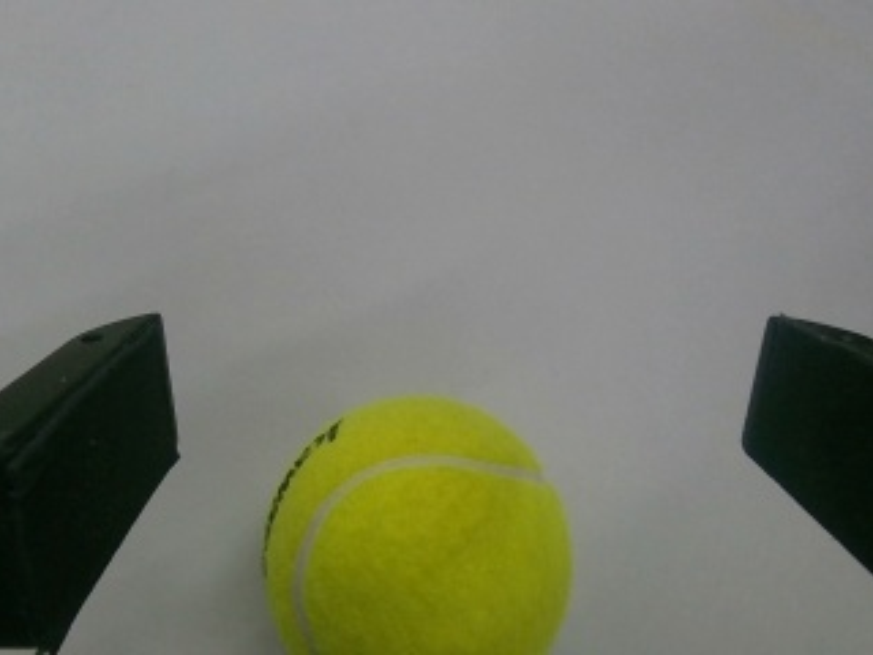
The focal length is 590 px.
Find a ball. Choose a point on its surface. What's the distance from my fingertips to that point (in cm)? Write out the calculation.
Where the fingertips would meet: at (448, 338), depth ~ 11.2 cm
Ball: at (418, 525), depth ~ 10.4 cm
Forward = object depth - fingertip depth = 10.4 - 11.2 = -0.8 cm
Right of the fingertips ~ -0.6 cm
Down from the fingertips ~ 3.3 cm
Total distance = sqrt(forward**2 + right**2 + down**2) = sqrt((-0.8)**2 + (-0.6)**2 + 3.3**2) = 3.4 cm
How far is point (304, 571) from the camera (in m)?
0.109
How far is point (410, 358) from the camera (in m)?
0.193
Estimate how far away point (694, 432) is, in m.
0.201
